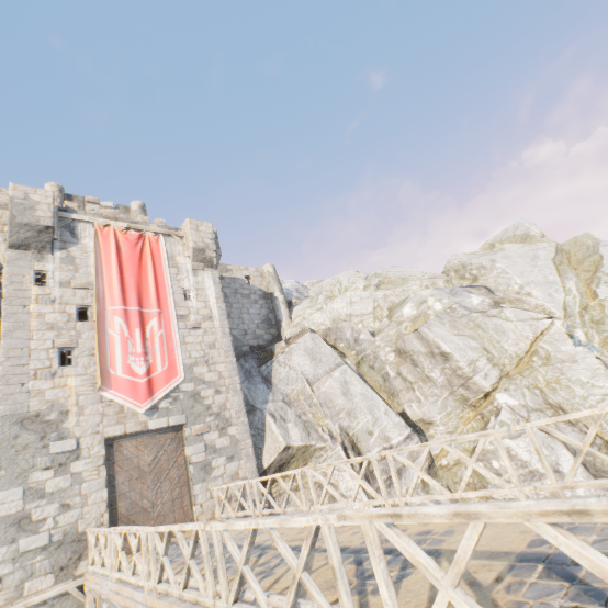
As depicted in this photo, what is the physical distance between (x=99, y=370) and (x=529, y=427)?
14104 mm

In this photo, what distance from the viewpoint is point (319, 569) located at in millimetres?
5880

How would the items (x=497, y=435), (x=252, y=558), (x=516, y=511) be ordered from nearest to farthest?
(x=516, y=511), (x=497, y=435), (x=252, y=558)

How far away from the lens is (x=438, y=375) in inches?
779

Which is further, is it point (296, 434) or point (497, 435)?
point (296, 434)

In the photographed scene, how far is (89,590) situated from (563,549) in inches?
551

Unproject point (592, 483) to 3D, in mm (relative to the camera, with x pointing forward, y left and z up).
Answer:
(5222, -4297, -2677)

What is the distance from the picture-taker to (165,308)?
16.8 m

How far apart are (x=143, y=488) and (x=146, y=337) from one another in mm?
5978

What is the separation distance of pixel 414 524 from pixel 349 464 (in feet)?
36.3

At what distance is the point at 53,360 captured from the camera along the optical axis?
13292 millimetres

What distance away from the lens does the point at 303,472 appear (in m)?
17.3

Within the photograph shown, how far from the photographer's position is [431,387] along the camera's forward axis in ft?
65.2

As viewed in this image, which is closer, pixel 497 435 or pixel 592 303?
pixel 497 435

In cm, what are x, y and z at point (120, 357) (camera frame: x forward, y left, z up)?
(1455, 753, -218)

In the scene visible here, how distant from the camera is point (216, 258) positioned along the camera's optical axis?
779 inches

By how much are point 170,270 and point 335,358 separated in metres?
10.7

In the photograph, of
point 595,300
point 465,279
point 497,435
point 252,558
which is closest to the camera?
point 497,435

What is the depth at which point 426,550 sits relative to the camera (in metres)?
5.33

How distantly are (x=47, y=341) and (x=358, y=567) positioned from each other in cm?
1346

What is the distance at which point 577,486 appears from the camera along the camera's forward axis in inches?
211

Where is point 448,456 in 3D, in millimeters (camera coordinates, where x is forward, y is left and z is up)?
(17705, -7264, -7651)

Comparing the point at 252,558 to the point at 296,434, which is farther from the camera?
the point at 296,434
